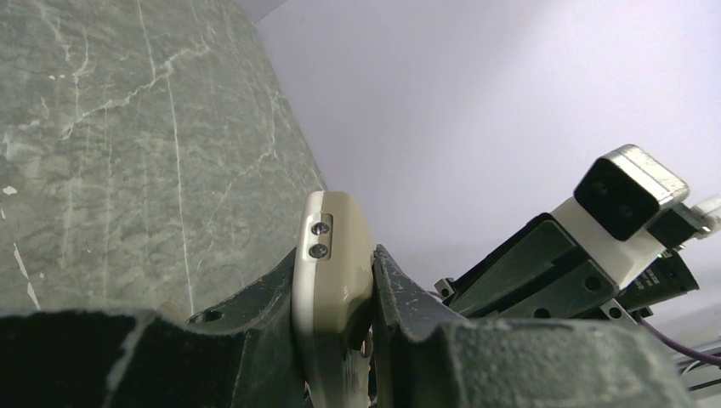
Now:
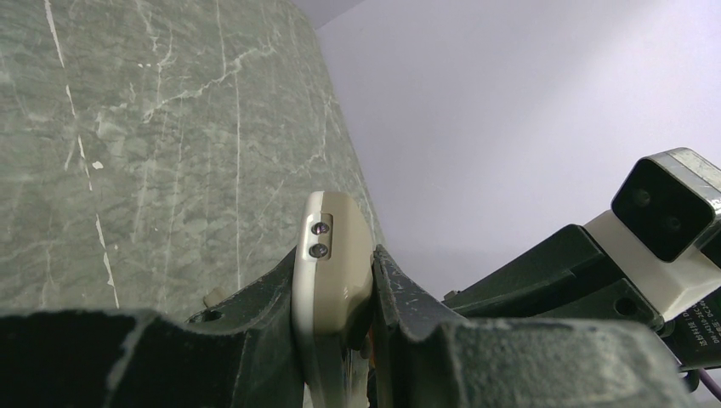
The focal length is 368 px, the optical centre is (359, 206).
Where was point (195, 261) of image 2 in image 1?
[139, 278]
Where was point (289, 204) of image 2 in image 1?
[240, 207]
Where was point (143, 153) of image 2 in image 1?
[65, 172]
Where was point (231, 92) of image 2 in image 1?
[164, 97]
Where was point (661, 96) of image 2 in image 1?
[593, 66]
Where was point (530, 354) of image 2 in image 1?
on the gripper
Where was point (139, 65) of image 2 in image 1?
[51, 77]
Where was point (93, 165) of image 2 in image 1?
[4, 191]
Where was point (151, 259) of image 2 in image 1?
[86, 283]
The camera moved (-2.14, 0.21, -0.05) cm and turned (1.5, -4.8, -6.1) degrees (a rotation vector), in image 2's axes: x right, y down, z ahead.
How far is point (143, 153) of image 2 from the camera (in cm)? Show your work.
Match in image 1: (65, 172)
Lens distortion: small
Without the rotation = (65, 172) rotated by (-1.5, 4.8, 6.1) degrees = (117, 156)
Shift in x = 117 - 143 = -26 px
Pixels from centre = 117 - 359 = -242 px
Depth = (focal length * move right - pixels from centre * move ahead) / shift = (368 * (-2.14) - (-242) * (-0.05)) / (-26) = (-787.52 - 12.1) / (-26) = -799.62 / (-26) = 30.8 cm
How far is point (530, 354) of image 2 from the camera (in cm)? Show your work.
Match in image 1: it moves with the camera, so can't triangulate
Depth by eye ~ 3.2 cm
